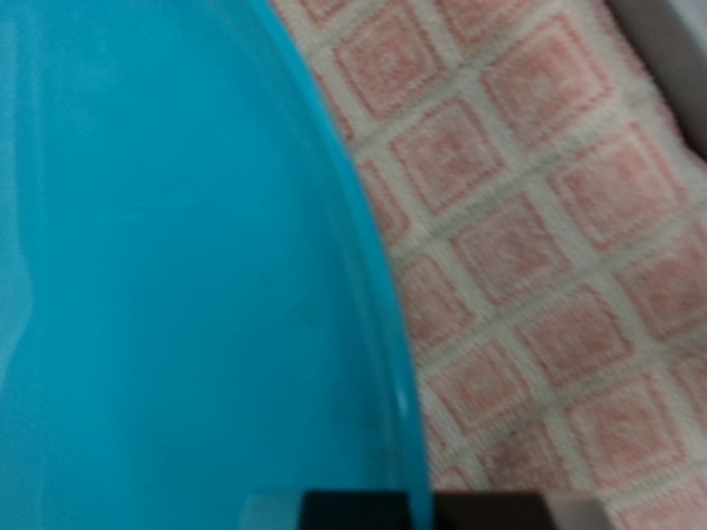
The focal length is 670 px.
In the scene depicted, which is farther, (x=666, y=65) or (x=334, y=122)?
(x=334, y=122)

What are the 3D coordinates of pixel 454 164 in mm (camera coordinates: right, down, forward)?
(18, -20, 133)

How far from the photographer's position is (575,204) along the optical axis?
0.412 ft

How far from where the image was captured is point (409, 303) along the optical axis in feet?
0.459

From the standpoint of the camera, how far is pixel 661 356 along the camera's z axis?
0.420 feet

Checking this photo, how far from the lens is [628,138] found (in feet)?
0.392

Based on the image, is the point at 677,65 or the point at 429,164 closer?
the point at 677,65

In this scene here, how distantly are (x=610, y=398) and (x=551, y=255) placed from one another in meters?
0.031

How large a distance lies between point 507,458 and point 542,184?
58 millimetres

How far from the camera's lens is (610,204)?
0.406ft

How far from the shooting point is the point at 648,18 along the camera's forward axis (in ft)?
0.370

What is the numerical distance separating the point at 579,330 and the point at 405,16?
0.229 ft

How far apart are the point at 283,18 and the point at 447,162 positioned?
4.4 cm

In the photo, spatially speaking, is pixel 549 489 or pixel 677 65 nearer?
pixel 677 65

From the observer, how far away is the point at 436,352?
14.2cm

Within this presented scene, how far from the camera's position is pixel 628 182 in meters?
0.121

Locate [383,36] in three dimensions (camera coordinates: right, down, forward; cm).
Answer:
(0.4, -4.5, 13.3)

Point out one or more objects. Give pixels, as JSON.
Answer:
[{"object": "plate", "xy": [177, 266]}]
